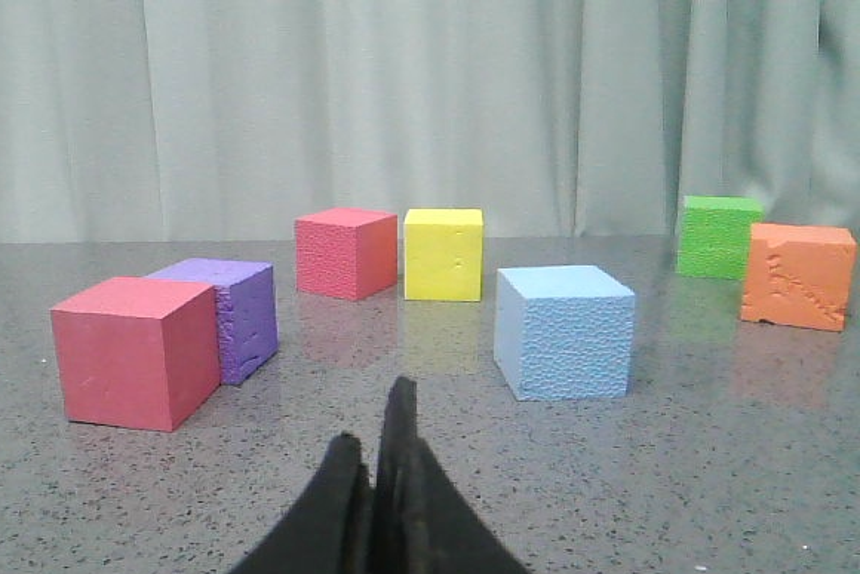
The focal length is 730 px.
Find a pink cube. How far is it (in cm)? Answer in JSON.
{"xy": [347, 245], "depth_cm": 56.0}
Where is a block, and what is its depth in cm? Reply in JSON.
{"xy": [137, 340], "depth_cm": 35.2}
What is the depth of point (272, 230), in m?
0.79
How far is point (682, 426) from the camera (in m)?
0.37
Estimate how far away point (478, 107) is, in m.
0.75
